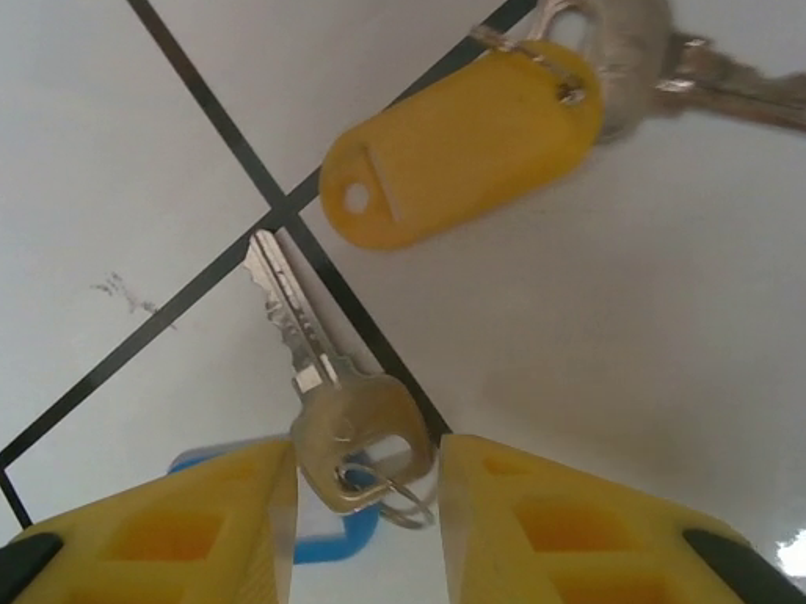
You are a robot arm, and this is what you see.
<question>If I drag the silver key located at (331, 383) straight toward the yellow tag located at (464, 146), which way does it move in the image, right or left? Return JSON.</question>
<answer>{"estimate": "right"}</answer>
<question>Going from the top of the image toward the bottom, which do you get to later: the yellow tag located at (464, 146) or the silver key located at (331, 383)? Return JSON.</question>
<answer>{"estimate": "the silver key"}</answer>
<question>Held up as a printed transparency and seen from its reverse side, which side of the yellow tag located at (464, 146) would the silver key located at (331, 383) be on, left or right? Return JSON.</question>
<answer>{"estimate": "right"}</answer>
